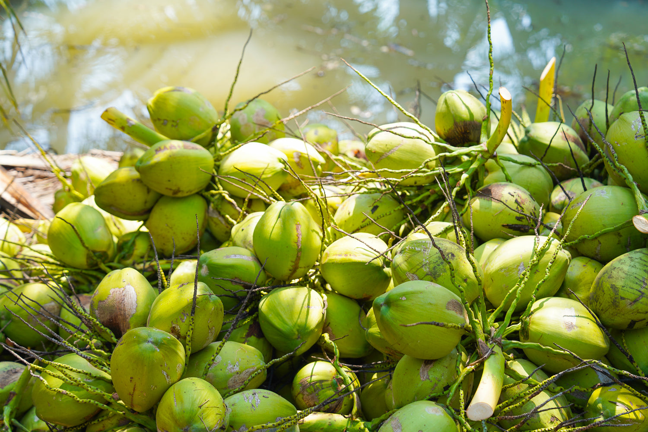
Operator: Work out how far the green striped coconut at (418, 311) is from the coconut stem at (488, 386). Measure in m. Just the number.
Robot: 0.22
Operator: Hey, how wide's the coconut stem at (488, 386)? Measure in m. Just the number.
Robot: 0.05
Operator: Find the distance between the coconut stem at (488, 386) and the camera. Measure in m. Just the number.
Robot: 1.28
Operator: Am I right that the green striped coconut at (418, 311) is wider than 0.26 m? (yes/no)
Robot: no
